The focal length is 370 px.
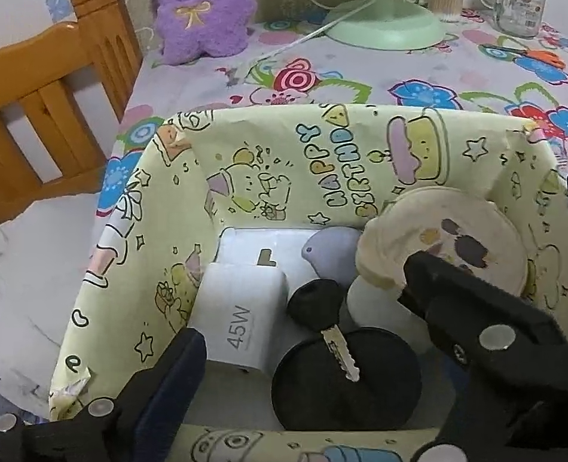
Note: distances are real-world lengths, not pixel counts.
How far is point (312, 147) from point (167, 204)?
7.7 cm

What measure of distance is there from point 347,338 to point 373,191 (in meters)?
0.080

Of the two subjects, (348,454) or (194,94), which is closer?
(348,454)

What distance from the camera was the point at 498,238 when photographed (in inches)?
5.85

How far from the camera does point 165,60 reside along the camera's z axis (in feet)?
1.461

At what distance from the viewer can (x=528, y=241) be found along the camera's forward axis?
14.3 centimetres

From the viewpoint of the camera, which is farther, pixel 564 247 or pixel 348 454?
pixel 564 247

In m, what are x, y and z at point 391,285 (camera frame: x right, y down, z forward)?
(0.043, 0.022, 0.143)

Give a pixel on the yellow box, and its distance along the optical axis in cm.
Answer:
[260,152], 18.8 cm

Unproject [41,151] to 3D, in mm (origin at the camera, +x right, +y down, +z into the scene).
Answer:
(-465, -149, 578)

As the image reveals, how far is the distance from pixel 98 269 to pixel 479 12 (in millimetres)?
673

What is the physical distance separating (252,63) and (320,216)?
0.928 feet

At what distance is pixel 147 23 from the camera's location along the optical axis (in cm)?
47.2

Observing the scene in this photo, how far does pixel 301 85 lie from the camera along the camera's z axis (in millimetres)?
364

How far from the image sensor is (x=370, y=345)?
0.159m

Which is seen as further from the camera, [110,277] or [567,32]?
[567,32]

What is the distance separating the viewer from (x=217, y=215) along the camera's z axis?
22.5 centimetres

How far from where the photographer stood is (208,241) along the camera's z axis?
21.6 centimetres
